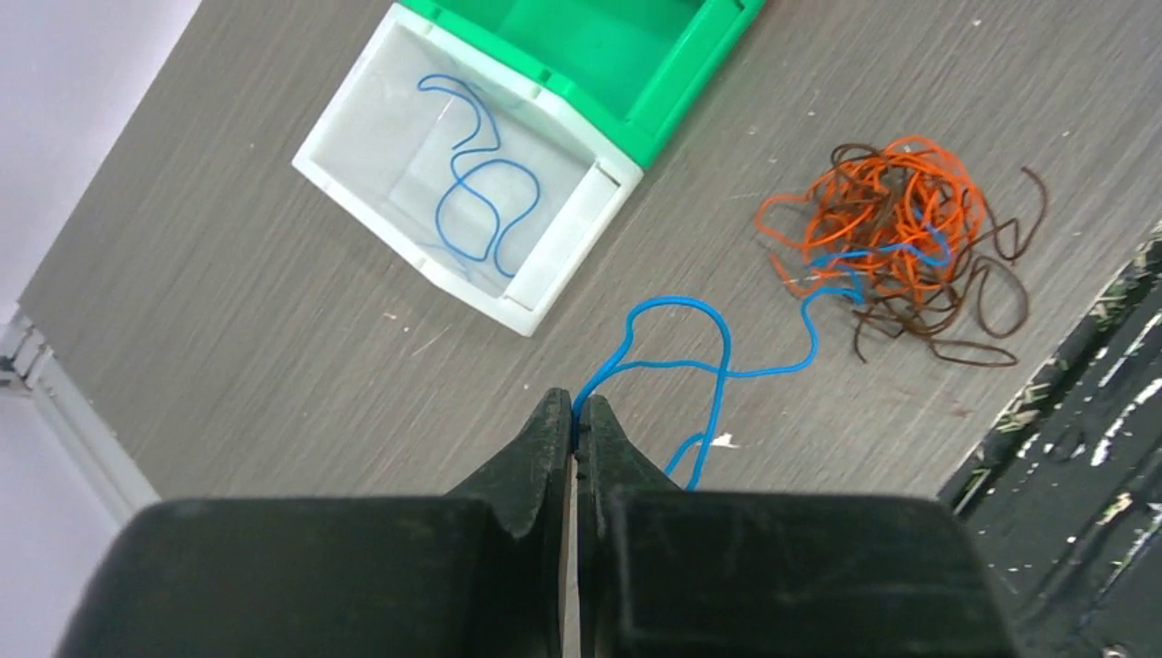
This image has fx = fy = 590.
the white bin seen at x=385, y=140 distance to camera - 15.9in
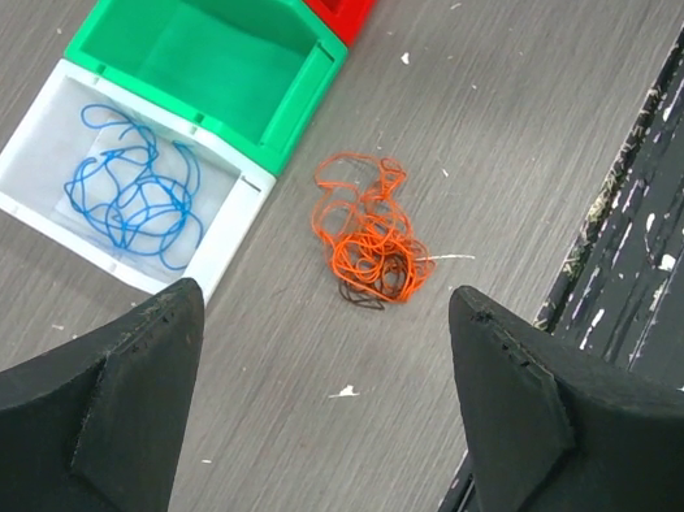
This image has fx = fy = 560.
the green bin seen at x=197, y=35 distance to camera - 19.8in
